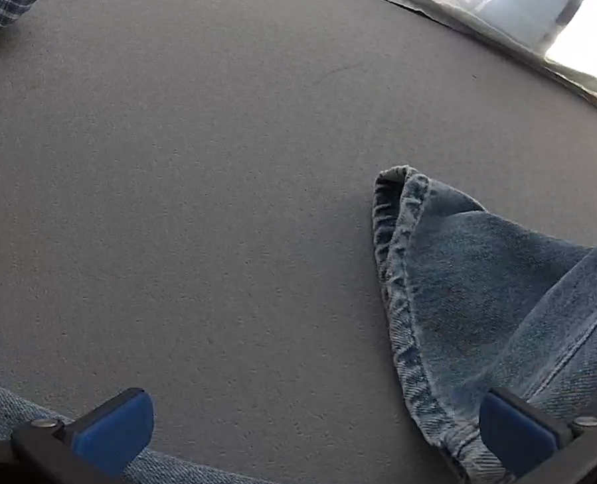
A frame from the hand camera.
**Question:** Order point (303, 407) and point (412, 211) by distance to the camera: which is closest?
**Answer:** Point (303, 407) sits closer.

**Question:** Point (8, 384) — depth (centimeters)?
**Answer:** The camera is 17.2 cm from point (8, 384).

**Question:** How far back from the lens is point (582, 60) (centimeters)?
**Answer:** That's 44.5 cm.

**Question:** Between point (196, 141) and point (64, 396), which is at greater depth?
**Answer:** Point (196, 141), it's more distant.

